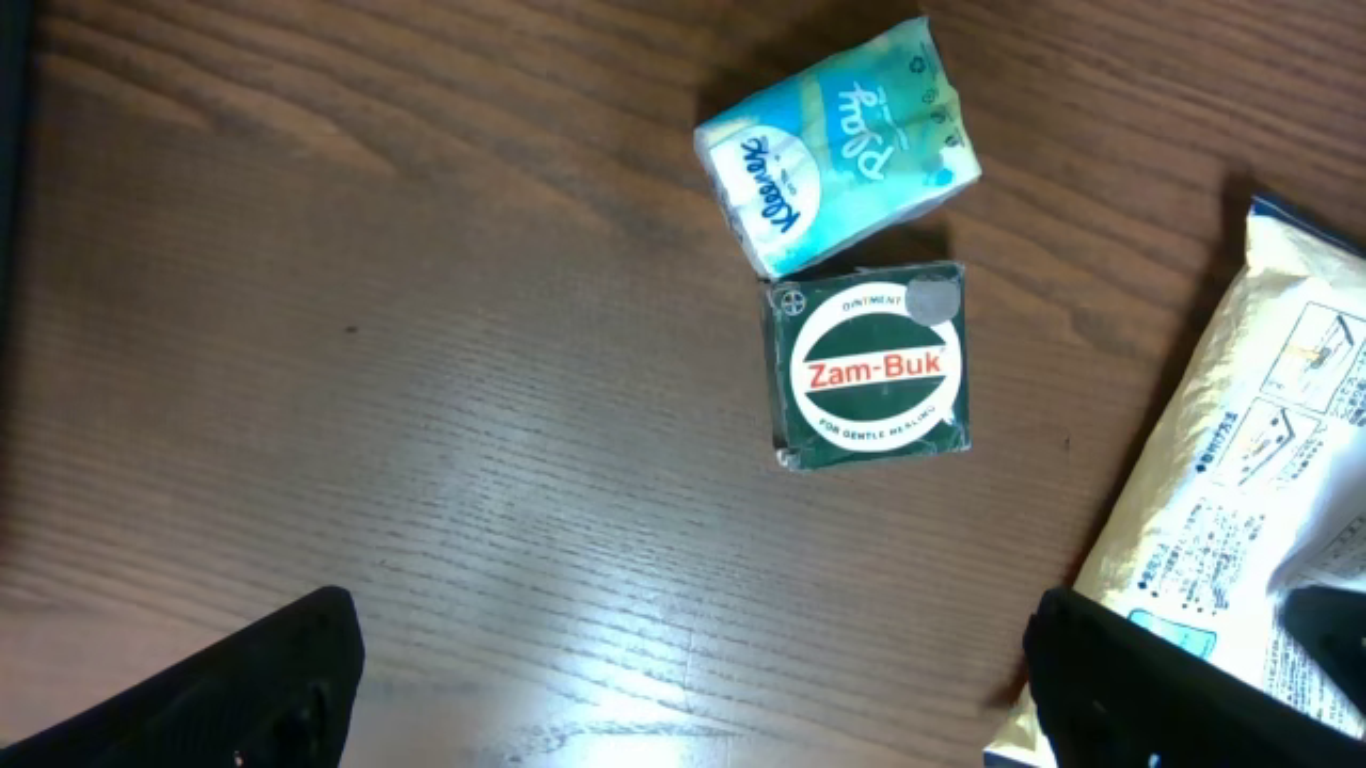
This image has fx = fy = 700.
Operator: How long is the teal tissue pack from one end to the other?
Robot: The span of the teal tissue pack along its longest direction is 76 mm.
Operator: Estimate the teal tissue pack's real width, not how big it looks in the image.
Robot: From the image, the width of the teal tissue pack is estimated at 50 mm.
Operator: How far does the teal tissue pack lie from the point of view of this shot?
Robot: Relative to the camera, the teal tissue pack sits at a depth of 202 mm.
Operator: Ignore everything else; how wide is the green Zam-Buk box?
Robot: The green Zam-Buk box has a width of 63 mm.
